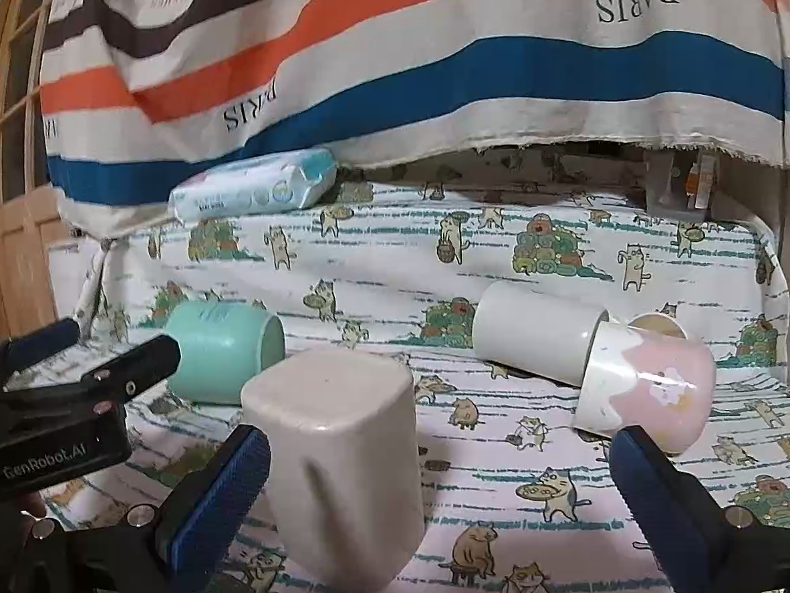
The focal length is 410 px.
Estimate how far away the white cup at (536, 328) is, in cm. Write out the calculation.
Actual size ≈ 7.3 cm
Opposite edges: (523, 370), (548, 295)
Size in pixels = √((548 - 523)² + (370 - 295)²) = 79 px
Depth = focal length · actual size / size in pixels = 410 · 7.3 / 79 = 37.9 cm
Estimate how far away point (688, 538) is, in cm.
6.2
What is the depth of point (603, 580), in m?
0.164
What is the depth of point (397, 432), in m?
0.162
